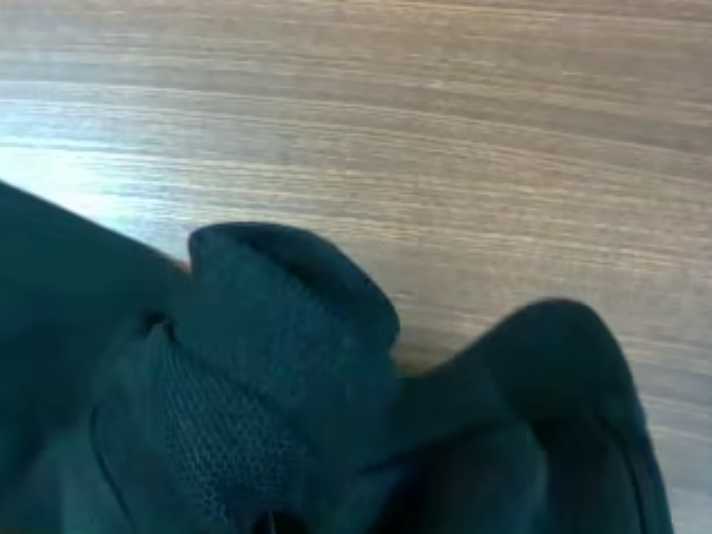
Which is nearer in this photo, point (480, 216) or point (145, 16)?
point (480, 216)

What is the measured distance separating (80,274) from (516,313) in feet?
0.79

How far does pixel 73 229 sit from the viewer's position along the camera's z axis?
1.364ft

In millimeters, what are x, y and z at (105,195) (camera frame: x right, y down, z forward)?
(-150, -43, 425)

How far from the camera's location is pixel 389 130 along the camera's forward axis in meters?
0.41

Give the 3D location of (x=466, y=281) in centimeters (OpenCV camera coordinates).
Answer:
(5.6, 0.8, 39.3)

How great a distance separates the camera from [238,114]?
0.42m

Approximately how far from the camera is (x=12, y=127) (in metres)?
0.44

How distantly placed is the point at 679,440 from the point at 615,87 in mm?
181

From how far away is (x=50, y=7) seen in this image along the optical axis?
0.45 meters

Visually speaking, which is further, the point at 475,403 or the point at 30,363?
the point at 30,363

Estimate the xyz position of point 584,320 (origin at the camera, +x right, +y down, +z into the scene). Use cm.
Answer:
(11.2, 2.7, 38.1)

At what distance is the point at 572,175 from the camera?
1.303ft

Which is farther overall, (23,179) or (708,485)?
(23,179)

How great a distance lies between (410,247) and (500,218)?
1.93 inches

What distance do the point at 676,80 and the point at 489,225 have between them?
121mm

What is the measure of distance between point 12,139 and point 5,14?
0.286 feet

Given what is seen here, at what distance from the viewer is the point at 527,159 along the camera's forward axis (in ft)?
1.32

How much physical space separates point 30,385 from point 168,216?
0.405 feet

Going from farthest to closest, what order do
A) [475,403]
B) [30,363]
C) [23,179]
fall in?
[23,179] → [30,363] → [475,403]

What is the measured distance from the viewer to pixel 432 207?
1.319 ft

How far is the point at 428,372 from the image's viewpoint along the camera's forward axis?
38.4 centimetres

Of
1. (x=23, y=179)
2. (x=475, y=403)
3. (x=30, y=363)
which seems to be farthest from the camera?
(x=23, y=179)
